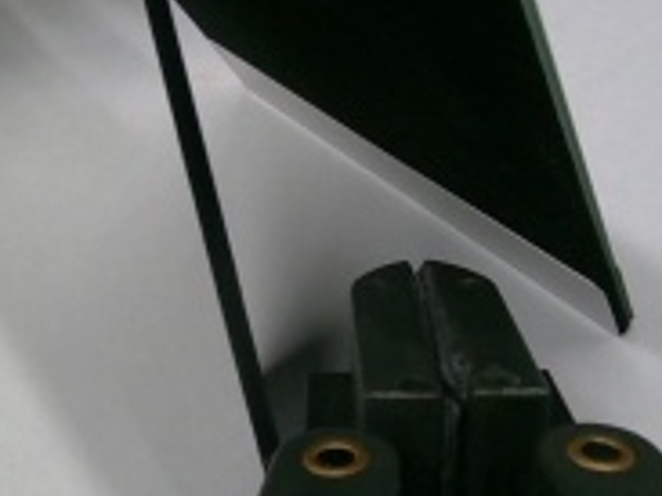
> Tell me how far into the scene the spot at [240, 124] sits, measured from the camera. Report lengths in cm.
approximately 26.8 centimeters
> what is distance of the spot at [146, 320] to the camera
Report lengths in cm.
approximately 22.8 centimeters
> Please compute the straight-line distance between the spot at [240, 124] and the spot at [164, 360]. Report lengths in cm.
approximately 9.0 centimeters
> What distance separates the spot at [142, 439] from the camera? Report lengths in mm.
approximately 204 millimeters
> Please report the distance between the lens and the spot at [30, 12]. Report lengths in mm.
approximately 351 millimeters
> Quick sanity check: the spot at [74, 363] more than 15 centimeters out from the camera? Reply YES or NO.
YES
